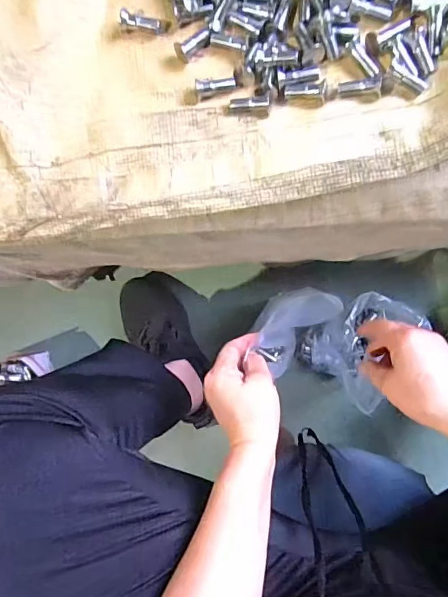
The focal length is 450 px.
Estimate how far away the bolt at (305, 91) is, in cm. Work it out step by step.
Endpoints: (283, 91), (327, 91)
True size ≈ 3.7 cm
Apparent size = 327 − 283 = 44 px
Distance = focal length × true size ÷ apparent size = 450 × 3.7 ÷ 44 = 37.8 cm
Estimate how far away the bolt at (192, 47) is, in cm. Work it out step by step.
Endpoints: (176, 53), (210, 34)
True size ≈ 3.5 cm
Apparent size = √((210 − 176)² + (53 − 34)²) = 39 px
Distance = focal length × true size ÷ apparent size = 450 × 3.5 ÷ 39 = 40.4 cm
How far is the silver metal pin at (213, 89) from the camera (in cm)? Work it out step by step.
Endpoints: (194, 90), (237, 86)
True size ≈ 3.6 cm
Apparent size = √((237 − 194)² + (90 − 86)²) = 43 px
Distance = focal length × true size ÷ apparent size = 450 × 3.6 ÷ 43 = 37.7 cm
